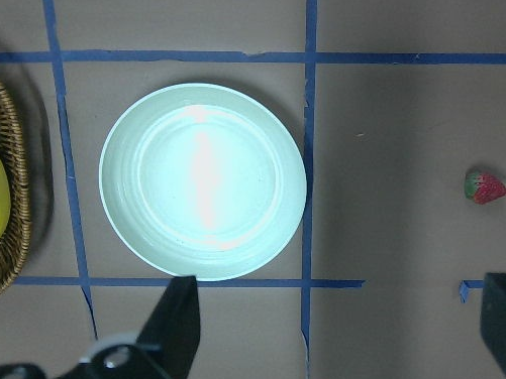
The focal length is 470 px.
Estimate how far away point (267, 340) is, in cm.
52.8
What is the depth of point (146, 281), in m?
0.507
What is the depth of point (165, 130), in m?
0.451
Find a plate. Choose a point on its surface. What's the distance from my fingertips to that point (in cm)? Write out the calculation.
Where the fingertips would meet: pixel (339, 287), depth: about 15.9 cm
Plate: pixel (203, 174), depth: about 46.6 cm
Ahead = object depth - fingertip depth = 46.6 - 15.9 = 30.7 cm
Right of the fingertips: about -11.1 cm
Down from the fingertips: about -3.6 cm
Total distance = sqrt(ahead^2 + right^2 + down^2) = sqrt(30.7^2 + (-11.1)^2 + (-3.6)^2) = 32.8 cm
